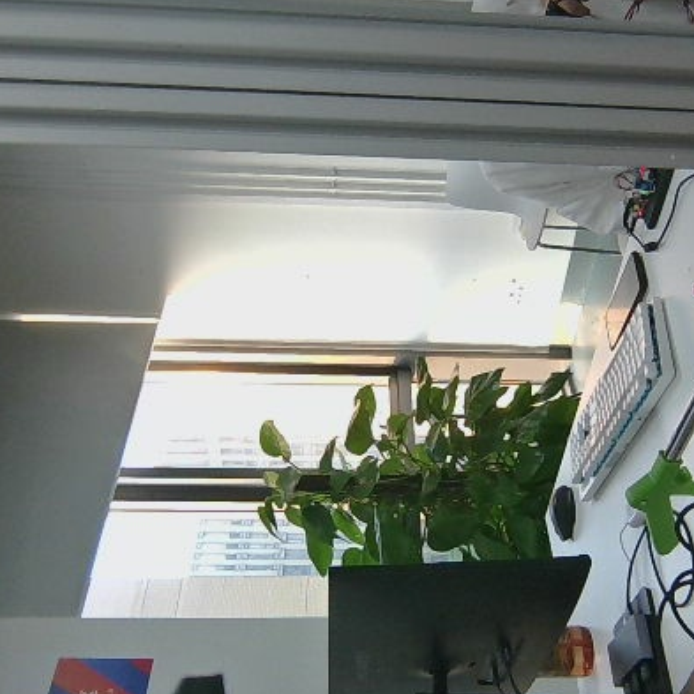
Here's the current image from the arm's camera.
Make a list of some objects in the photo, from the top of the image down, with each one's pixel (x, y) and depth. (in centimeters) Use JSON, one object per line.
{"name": "white keyboard", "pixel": [613, 407], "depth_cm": 123.6}
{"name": "black computer mouse", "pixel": [564, 498], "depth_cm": 157.2}
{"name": "amber jar", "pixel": [574, 650], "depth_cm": 144.7}

